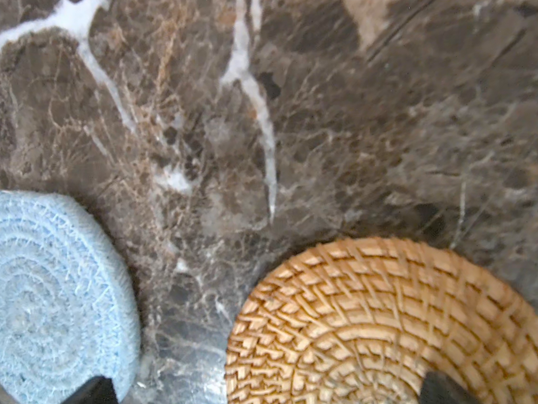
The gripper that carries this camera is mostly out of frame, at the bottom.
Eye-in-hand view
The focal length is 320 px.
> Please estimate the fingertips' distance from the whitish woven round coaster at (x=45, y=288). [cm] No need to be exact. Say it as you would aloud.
Eleven centimetres.
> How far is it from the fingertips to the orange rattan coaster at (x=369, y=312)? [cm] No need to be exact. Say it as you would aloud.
Four centimetres.
